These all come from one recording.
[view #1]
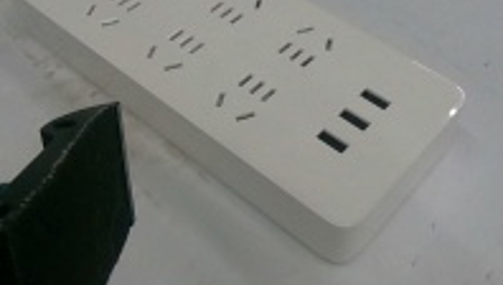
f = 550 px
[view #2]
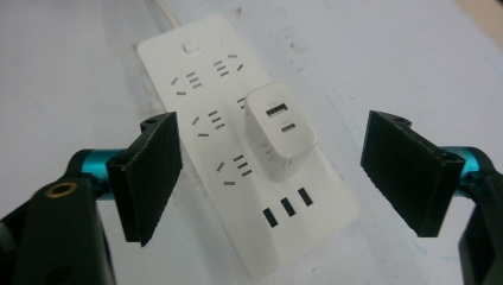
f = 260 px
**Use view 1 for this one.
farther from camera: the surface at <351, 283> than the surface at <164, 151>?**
No.

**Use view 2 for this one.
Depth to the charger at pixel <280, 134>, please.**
14.0 cm.

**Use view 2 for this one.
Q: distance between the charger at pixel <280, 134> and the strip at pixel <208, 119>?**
7.5 cm.

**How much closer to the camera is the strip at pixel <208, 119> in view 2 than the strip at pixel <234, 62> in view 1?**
3.9 cm.

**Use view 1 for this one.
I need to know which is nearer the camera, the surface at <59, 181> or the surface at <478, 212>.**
The surface at <59, 181>.

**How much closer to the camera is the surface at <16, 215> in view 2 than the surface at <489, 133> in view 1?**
17.9 cm.

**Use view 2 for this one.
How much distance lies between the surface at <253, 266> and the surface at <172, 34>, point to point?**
19.9 cm.

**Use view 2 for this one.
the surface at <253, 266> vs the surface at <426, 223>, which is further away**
The surface at <253, 266>.

